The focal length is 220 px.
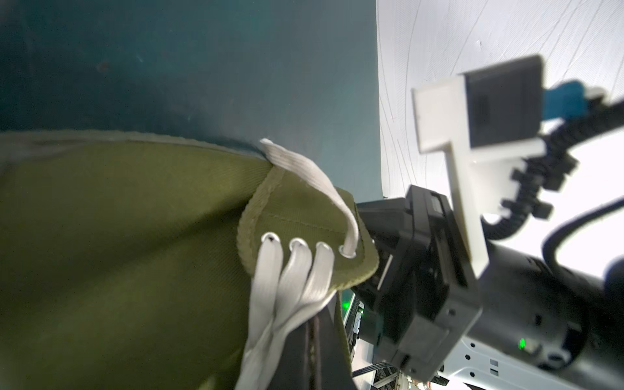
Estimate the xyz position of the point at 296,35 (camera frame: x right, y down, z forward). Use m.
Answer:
(-0.010, -0.118, 0.179)

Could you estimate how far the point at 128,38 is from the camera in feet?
0.284

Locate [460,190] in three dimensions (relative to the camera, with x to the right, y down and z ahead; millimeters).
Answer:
(64, 1, 93)

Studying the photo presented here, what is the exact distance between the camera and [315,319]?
3.13 inches

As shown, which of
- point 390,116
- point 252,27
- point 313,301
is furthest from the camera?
point 390,116

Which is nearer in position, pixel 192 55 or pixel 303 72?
pixel 192 55

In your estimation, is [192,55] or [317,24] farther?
[317,24]

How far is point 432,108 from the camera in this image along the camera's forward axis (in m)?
0.090

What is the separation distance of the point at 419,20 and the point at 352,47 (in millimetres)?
191

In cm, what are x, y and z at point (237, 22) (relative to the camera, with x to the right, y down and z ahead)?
(-4.2, -9.2, 12.9)

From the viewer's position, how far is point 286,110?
181 mm

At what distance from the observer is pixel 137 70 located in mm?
91

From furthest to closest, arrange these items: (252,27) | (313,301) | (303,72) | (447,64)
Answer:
(447,64) > (303,72) > (252,27) > (313,301)

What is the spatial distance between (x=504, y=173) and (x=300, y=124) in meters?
0.150

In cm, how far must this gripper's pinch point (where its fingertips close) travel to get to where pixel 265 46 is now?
15.6

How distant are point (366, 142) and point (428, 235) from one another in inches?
11.76

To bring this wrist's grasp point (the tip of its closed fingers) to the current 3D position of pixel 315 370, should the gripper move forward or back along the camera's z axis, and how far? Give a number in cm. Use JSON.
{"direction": "back", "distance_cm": 3.3}

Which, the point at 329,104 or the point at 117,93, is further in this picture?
the point at 329,104

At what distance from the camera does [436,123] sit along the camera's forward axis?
91mm

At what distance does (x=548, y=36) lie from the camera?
32.4 cm

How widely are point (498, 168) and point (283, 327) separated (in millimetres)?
103

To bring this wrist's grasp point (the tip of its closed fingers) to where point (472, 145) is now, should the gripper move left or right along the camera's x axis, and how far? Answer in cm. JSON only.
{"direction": "right", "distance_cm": 6.6}

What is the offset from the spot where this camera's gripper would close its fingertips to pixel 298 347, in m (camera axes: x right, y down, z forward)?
(-0.003, -0.004, -0.027)

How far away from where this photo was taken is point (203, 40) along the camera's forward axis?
11.3cm

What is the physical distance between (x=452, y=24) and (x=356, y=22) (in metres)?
0.199

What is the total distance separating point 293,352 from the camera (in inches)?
2.61
